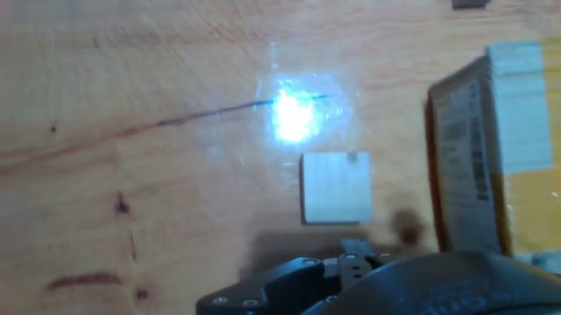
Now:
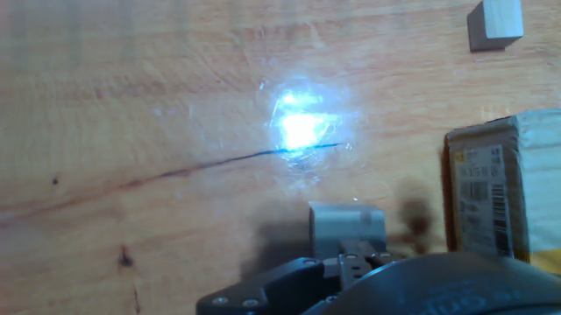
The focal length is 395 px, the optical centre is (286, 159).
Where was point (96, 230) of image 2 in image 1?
[93, 176]
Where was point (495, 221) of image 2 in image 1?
[473, 154]
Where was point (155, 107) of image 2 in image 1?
[151, 58]
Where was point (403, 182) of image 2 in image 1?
[389, 132]
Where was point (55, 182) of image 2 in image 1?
[53, 130]
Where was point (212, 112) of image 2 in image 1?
[206, 63]
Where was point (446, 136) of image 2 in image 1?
[429, 88]
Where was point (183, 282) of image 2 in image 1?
[177, 226]
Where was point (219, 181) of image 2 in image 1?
[212, 130]
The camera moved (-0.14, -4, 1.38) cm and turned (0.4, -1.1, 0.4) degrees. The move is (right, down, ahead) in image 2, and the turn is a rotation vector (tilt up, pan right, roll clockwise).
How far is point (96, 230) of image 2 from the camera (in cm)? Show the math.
Same point in image 1: (93, 176)
Lens distortion: small
Corrected for the turn = (93, 176) rotated by (-0.4, 1.1, -0.4) degrees = (102, 180)
Disparity in y = 180 − 230 = -50 px
Pixels from centre = 180 − 159 = 21 px
Depth = (focal length × move down − pixels from centre × move ahead) ÷ disparity = (395 × (-4) − 21 × 1.38) ÷ (-50) = (-1580 − 28.98) ÷ (-50) = -1608.98 ÷ (-50) = 32.2 cm
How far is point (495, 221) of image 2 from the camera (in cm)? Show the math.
Same point in image 1: (473, 154)
Lens distortion: small
Corrected for the turn = (473, 154) rotated by (-0.4, 1.1, -0.4) degrees = (482, 155)
Disparity in y = 155 − 221 = -66 px
Pixels from centre = 155 − 159 = -4 px
Depth = (focal length × move down − pixels from centre × move ahead) ÷ disparity = (395 × (-4) − (-4) × 1.38) ÷ (-66) = (-1580 − (-5.52)) ÷ (-66) = -1574.48 ÷ (-66) = 23.9 cm
